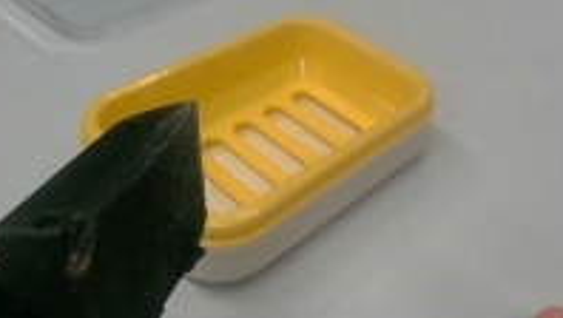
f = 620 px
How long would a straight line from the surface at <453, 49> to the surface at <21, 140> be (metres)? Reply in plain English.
The estimated distance from the surface at <21, 140> to the surface at <453, 49> is 0.230 m.
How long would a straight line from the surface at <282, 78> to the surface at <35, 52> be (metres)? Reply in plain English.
The estimated distance from the surface at <35, 52> to the surface at <282, 78> is 0.135 m.
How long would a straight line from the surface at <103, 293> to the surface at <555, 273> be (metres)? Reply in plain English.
The estimated distance from the surface at <555, 273> to the surface at <103, 293> is 0.212 m.
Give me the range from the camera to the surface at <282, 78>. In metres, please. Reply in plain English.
From the lens, the surface at <282, 78> is about 0.307 m away.
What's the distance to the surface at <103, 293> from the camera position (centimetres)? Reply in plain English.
The surface at <103, 293> sits 6.9 cm from the camera.
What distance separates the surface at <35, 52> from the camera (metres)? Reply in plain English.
Relative to the camera, the surface at <35, 52> sits at a depth of 0.344 m.
